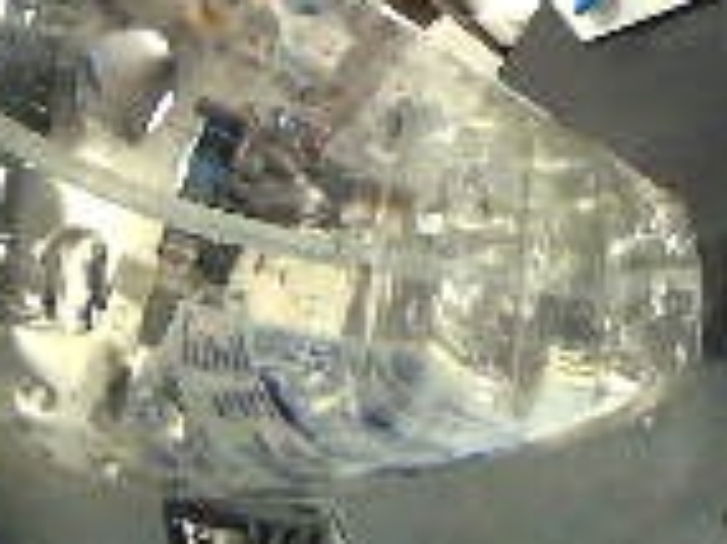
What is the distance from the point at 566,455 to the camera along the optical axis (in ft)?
0.726

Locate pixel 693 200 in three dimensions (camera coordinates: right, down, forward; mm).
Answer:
(195, -29, 170)

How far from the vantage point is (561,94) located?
0.299m

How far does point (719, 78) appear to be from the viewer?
0.155 metres

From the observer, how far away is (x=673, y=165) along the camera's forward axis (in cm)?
18.6

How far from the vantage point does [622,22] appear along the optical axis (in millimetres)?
230

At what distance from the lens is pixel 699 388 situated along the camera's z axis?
0.511ft

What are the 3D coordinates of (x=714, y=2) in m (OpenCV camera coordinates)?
(0.266, -0.200, 0.154)

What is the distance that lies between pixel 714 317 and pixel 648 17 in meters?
0.276

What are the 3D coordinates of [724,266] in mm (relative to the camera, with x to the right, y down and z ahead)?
(189, 16, 150)

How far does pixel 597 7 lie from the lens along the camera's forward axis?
232 millimetres

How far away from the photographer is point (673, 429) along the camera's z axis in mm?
164

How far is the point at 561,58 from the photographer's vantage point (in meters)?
0.312
